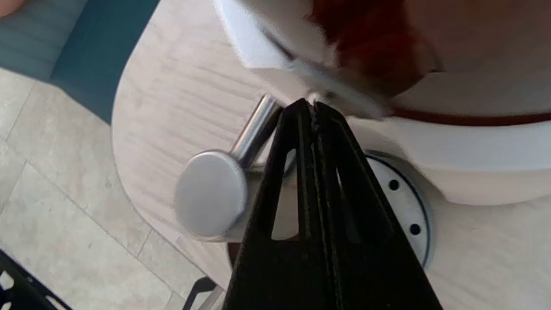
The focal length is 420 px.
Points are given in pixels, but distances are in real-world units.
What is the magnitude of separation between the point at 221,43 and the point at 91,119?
4.901 ft

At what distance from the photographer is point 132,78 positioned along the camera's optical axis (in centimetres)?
49.4

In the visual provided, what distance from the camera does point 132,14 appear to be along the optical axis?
3.066ft

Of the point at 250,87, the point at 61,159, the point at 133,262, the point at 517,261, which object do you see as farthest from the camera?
the point at 61,159

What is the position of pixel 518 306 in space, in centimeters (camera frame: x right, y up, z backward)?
(16.9, -10.5, -29.9)

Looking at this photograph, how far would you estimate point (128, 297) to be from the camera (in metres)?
1.542

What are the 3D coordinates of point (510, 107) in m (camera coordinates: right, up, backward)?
(0.064, 0.013, -0.114)

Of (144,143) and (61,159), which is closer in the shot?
(144,143)

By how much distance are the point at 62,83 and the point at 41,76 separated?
0.245 feet

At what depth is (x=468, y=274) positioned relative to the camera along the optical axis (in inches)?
12.44

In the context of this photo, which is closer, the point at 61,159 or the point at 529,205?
the point at 529,205

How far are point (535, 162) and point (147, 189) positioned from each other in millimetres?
409

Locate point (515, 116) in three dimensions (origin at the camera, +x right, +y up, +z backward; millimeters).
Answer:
(65, 11, -115)

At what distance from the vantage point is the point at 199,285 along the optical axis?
111.2 cm

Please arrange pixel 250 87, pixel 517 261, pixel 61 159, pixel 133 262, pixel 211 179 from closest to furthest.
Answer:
pixel 211 179 < pixel 517 261 < pixel 250 87 < pixel 133 262 < pixel 61 159

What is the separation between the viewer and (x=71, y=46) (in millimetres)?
1025

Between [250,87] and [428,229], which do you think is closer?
[428,229]

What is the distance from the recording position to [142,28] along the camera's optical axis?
91.4 cm

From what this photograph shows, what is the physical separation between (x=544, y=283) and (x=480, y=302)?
44 millimetres

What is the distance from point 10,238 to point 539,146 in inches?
87.85

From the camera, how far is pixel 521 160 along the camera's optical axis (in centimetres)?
11.4

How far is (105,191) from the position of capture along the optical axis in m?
1.672

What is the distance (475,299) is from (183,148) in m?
0.299
